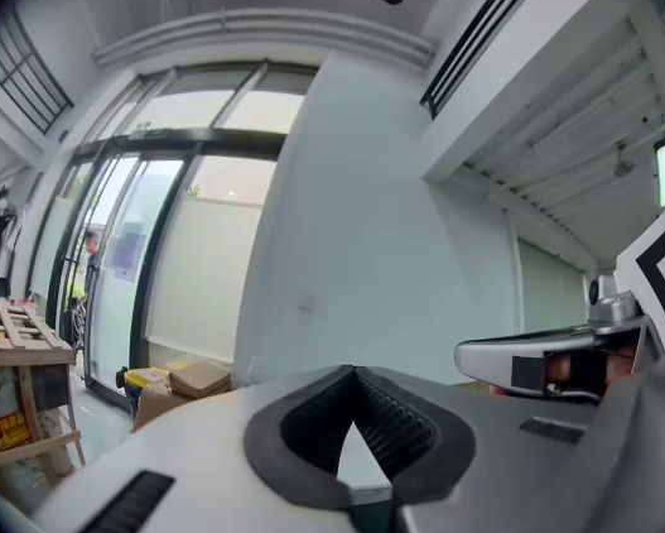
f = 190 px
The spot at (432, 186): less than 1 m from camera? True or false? False
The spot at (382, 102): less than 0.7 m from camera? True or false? False
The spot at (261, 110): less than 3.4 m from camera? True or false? True
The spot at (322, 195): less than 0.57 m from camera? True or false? False
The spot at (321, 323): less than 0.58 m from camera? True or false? False
